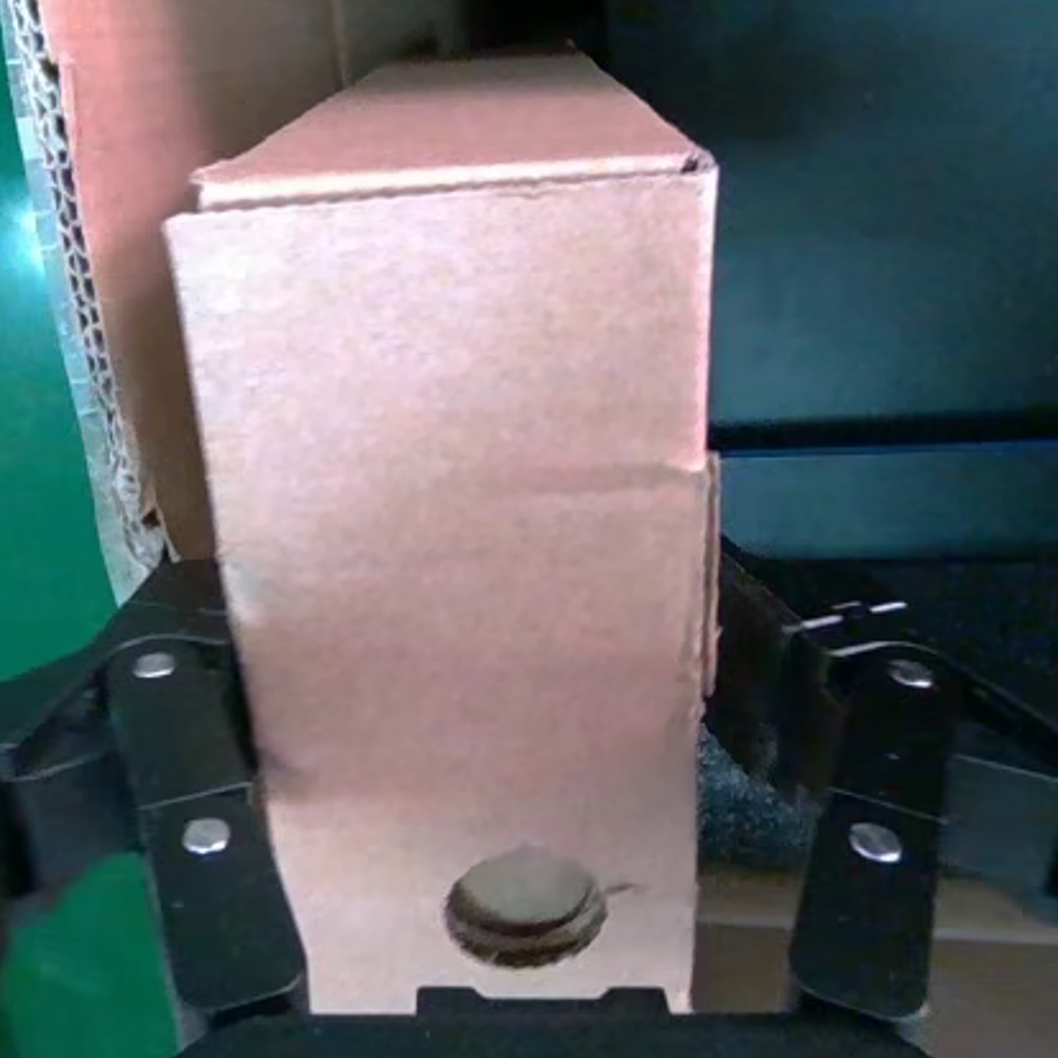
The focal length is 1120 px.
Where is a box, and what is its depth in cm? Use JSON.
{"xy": [445, 259], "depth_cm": 11.0}
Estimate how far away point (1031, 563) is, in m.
0.370
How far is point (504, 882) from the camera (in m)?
0.139
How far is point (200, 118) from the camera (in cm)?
21.1
